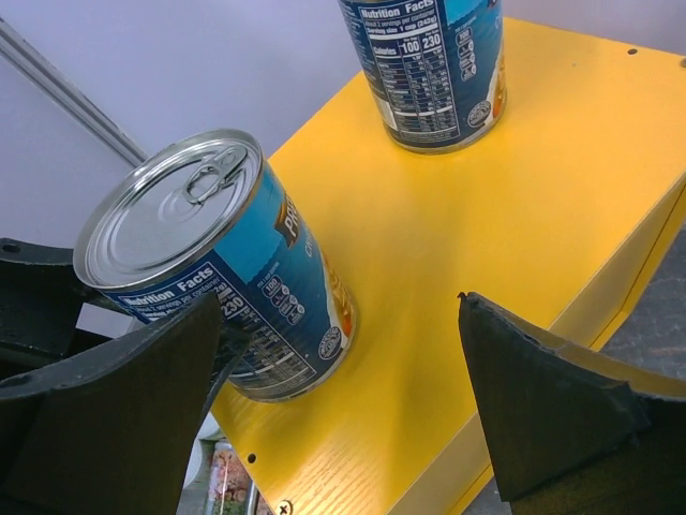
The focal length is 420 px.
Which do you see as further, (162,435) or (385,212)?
(385,212)

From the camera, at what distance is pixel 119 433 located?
84 mm

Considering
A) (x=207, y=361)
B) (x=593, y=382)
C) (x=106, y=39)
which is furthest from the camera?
(x=106, y=39)

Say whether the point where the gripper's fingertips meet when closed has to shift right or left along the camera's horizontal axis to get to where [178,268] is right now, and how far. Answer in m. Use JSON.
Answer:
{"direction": "left", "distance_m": 0.054}

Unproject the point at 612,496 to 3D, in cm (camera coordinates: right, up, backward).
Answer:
(4.5, -3.9, -6.9)

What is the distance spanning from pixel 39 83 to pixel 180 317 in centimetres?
76.3

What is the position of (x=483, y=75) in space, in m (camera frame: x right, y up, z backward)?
(0.079, 0.102, -0.232)

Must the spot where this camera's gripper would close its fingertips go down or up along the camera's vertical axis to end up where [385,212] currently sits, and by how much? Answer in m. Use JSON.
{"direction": "up", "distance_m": 0.046}

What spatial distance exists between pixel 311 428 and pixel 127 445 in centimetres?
14.4

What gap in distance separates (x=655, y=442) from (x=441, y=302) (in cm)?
17.1

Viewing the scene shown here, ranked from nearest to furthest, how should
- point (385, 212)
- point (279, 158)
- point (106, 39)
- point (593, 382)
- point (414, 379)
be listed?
1. point (593, 382)
2. point (414, 379)
3. point (385, 212)
4. point (279, 158)
5. point (106, 39)

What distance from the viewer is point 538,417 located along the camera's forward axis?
89mm

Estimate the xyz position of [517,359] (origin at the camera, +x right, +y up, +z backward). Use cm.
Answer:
(4.2, -2.4, -10.0)

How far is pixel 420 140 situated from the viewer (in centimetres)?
26.6

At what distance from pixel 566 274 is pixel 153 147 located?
785 millimetres

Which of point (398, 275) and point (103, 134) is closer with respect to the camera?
point (398, 275)

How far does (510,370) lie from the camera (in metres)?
0.104

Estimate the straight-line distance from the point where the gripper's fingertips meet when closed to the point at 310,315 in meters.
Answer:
0.044

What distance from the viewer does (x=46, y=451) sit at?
0.064 meters

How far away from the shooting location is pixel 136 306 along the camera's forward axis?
0.153 meters

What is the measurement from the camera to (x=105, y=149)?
0.784 metres

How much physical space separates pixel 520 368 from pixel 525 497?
0.097ft

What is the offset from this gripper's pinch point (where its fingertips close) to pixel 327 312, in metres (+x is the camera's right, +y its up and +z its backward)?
(-0.006, -0.009, -0.052)

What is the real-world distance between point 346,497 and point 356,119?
0.251 m

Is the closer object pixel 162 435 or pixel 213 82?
pixel 162 435

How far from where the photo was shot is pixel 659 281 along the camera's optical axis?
50.7 centimetres

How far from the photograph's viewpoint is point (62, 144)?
2.350 feet
